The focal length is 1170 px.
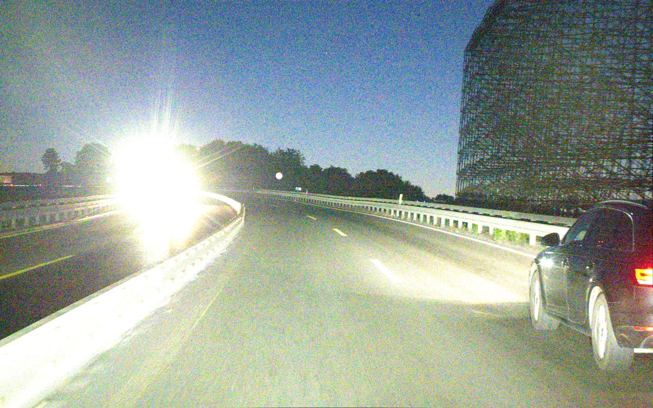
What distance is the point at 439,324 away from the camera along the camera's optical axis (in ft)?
42.6

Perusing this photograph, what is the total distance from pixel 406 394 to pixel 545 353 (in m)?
2.76

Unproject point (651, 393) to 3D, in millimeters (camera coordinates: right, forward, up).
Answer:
(2418, 8610, -1425)

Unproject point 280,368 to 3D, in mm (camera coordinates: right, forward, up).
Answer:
(-366, 9717, -1395)

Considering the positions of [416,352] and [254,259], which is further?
[254,259]

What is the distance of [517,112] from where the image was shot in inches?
3100

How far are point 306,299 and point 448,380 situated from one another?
641 centimetres

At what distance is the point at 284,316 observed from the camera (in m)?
13.5

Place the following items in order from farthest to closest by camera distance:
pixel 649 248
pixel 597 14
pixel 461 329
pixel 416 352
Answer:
pixel 597 14 > pixel 461 329 > pixel 416 352 > pixel 649 248

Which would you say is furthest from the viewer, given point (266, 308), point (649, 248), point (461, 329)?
point (266, 308)

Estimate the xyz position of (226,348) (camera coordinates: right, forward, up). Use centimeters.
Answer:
(-91, 1091, -138)

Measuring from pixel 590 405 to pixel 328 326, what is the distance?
4.83 m

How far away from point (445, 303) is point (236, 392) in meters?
7.20

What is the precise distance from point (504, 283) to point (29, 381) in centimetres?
1193

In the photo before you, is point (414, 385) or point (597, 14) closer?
point (414, 385)

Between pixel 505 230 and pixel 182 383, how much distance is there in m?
25.6

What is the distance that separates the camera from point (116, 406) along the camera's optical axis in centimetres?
808

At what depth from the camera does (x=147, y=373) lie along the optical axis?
9.46m

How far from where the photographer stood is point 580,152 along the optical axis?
60.9m

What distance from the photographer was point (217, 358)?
33.9ft

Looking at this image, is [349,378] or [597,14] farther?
[597,14]

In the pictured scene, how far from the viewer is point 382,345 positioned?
36.8 ft

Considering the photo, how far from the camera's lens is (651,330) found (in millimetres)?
8595
